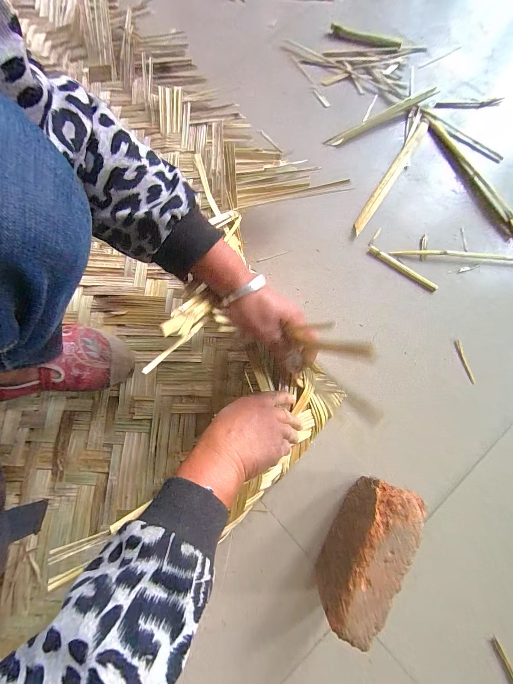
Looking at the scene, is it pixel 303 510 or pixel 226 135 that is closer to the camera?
pixel 303 510

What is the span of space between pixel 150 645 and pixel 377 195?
64.3 cm

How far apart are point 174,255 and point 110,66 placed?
562mm

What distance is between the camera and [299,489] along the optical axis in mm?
409

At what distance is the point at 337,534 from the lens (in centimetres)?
36.7

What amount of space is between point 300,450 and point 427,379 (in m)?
0.234

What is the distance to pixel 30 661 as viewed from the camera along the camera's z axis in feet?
0.533

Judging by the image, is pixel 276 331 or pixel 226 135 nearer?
pixel 276 331

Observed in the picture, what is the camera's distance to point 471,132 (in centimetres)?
62.8

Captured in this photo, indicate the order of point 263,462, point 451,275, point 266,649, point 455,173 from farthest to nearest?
point 455,173, point 451,275, point 266,649, point 263,462

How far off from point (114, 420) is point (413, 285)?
53.8 centimetres

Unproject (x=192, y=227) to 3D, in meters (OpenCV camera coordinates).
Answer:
(-0.063, -0.112, 0.269)

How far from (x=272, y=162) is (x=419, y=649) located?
2.617 ft

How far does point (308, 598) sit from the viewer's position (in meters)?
0.377

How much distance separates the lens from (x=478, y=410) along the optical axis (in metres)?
0.427

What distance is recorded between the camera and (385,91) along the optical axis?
606 mm

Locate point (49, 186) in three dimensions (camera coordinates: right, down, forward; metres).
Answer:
(-0.100, -0.075, 0.132)

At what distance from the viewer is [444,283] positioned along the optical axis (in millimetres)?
483

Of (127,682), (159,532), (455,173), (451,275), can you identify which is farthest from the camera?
(455,173)

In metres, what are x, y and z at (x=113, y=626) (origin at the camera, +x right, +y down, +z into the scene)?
(-0.086, 0.171, 0.165)

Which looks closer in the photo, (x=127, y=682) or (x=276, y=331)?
(x=127, y=682)

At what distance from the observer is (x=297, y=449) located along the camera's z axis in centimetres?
39.6

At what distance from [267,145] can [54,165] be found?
0.493 m
